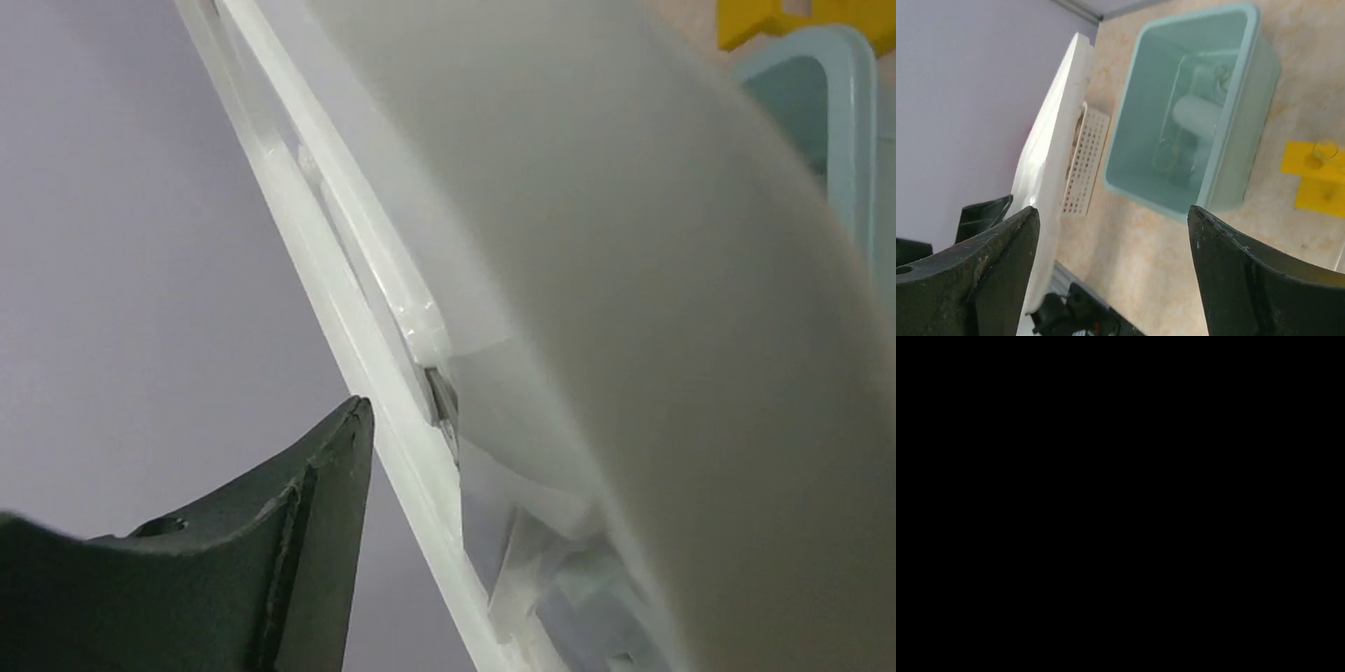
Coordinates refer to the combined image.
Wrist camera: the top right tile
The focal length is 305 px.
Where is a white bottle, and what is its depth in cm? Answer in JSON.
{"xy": [1196, 115], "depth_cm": 50.6}
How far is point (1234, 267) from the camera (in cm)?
9.2
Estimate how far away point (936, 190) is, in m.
0.74
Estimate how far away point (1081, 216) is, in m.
0.78
